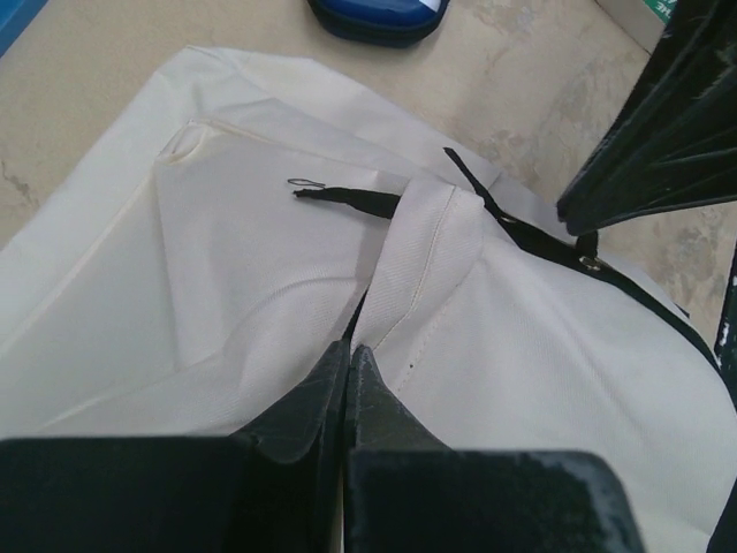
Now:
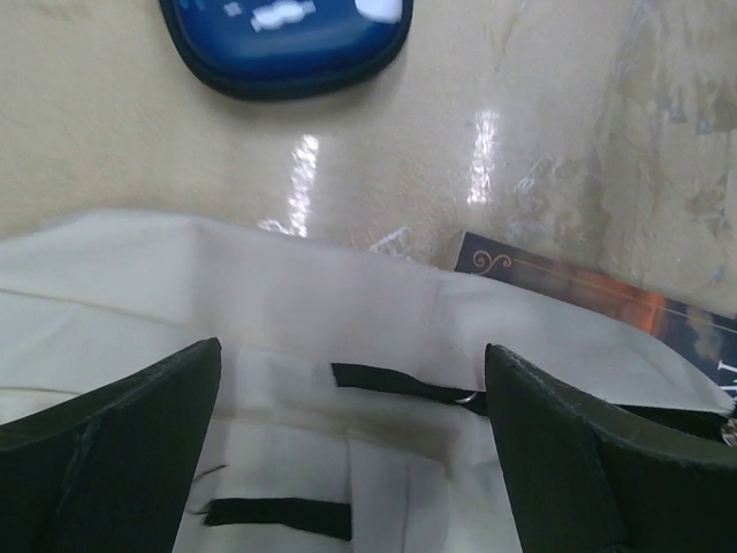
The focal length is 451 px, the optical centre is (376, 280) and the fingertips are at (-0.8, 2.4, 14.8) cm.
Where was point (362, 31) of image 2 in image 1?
[415, 7]
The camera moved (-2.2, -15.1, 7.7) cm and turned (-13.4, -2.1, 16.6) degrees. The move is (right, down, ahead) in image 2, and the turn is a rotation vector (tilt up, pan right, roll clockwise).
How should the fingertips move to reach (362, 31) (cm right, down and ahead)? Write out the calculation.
Match in image 1: (415, 7)
Lens distortion: small
Without the rotation = (415, 7) rotated by (13.4, 2.1, -16.6) degrees = (328, -166)
Parallax in y = -166 - 31 = -197 px
Pixels from centre = -166 - 280 = -446 px
Depth = (focal length * move down - pixels from centre * move ahead) / parallax = (451 * (-15.1) - (-446) * 7.7) / (-197) = (-6810.1 - (-3434.2)) / (-197) = -3375.9 / (-197) = 17.1 cm
Right of the camera = (x - centre x) * depth / focal length = (362 - 376) * 17.1 / 451 = -0.5 cm
Down from the camera = (y - centre y) * depth / focal length = (31 - 280) * 17.1 / 451 = -9.4 cm
Offset = (right, down, depth) - fingertips = (-0.5, -9.4, 17.1) - (-0.8, 2.4, 14.8) = (0.3, -11.8, 2.3) cm
Between the fingers? no
